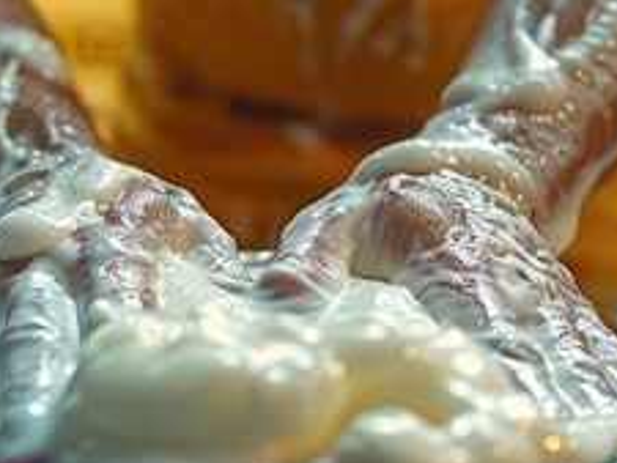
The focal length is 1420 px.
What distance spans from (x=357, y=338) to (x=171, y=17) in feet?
3.25

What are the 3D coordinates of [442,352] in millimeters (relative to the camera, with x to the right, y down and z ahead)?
(37, 33, 391)

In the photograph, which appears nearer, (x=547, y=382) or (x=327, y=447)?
(x=327, y=447)

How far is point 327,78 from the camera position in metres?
1.29

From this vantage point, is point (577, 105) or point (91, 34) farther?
point (91, 34)

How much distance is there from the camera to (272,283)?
488 millimetres

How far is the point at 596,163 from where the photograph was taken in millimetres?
731

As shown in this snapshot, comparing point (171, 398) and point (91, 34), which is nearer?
point (171, 398)

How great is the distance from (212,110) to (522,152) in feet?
2.35

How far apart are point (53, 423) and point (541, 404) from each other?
14 centimetres

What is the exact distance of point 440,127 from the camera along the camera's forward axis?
664 millimetres

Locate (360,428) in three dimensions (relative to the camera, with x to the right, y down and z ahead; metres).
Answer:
(0.01, 0.05, 0.37)

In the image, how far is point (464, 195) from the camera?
574 millimetres

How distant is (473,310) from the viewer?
1.57 feet

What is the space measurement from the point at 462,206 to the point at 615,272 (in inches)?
29.2

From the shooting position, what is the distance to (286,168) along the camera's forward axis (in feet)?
4.34

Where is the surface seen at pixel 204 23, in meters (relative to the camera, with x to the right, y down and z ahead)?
(-0.10, -0.19, 1.31)

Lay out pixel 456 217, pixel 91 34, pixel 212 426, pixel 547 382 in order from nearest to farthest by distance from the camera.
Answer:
pixel 212 426
pixel 547 382
pixel 456 217
pixel 91 34

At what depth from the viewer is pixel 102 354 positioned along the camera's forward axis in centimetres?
39

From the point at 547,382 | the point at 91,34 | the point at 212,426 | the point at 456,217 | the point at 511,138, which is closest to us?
the point at 212,426

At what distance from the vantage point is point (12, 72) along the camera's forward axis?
0.77 m

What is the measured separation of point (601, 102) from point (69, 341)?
1.22 feet

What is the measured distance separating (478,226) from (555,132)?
0.53ft
